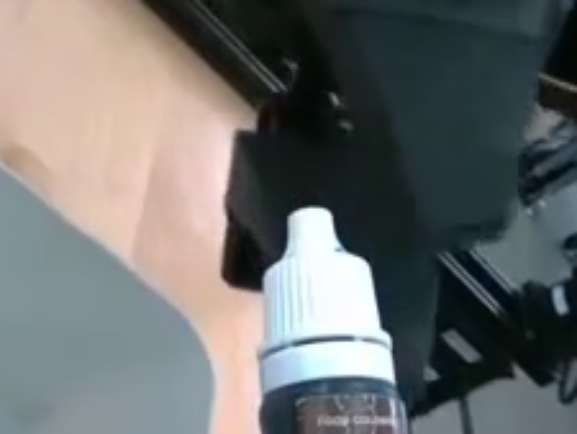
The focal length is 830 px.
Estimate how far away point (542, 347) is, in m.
0.757
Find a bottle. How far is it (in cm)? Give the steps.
Pixel: (334, 407)
Endpoints: (261, 408), (396, 393)
Apparent size = sqrt((396 - 261)**2 + (408 - 393)**2) = 136 px
Real size ~ 1.7 cm
Depth = focal length * real size / apparent size = 830 * 1.7 / 136 = 10.4 cm
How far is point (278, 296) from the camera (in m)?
0.114
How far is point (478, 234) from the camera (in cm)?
11.5
